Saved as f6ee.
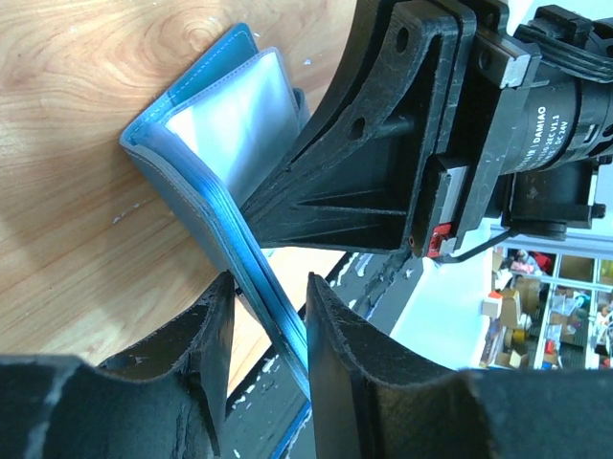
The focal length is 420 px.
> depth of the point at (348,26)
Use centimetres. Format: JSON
{"value_cm": 27.7}
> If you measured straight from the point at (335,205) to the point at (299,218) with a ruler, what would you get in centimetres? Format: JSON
{"value_cm": 1.8}
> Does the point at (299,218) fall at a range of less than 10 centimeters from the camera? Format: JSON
{"value": false}
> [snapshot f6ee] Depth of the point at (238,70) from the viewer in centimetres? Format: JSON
{"value_cm": 17.0}
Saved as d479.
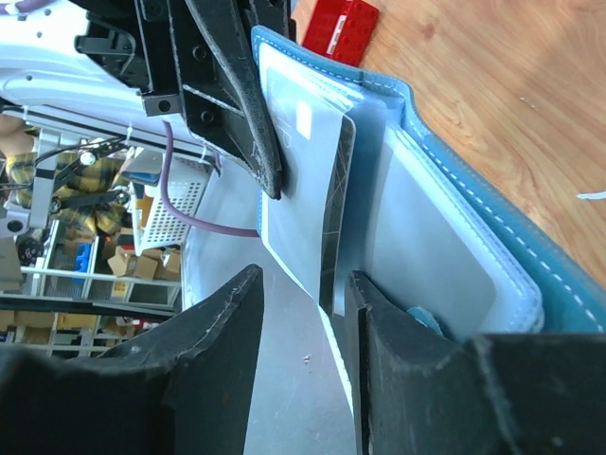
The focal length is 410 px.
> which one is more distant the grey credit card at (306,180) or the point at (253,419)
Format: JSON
{"value": "point at (253,419)"}
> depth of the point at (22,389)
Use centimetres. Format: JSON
{"value_cm": 3.6}
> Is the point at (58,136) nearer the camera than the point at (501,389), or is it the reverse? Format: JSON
{"value": "point at (501,389)"}
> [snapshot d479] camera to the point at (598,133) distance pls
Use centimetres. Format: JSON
{"value_cm": 20.2}
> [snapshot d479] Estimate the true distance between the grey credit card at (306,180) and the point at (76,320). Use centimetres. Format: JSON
{"value_cm": 537.5}
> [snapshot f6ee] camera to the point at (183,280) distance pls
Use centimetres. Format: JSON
{"value_cm": 18.1}
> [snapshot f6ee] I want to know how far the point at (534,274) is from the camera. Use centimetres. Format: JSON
{"value_cm": 484.3}
